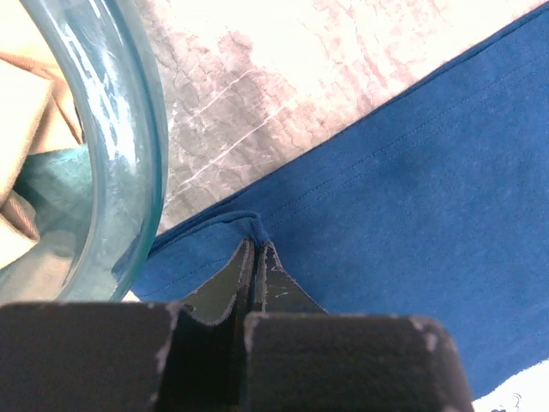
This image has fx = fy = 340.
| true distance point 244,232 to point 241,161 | 0.037 m |
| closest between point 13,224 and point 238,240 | point 13,224 |
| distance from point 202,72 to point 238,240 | 0.085 m |
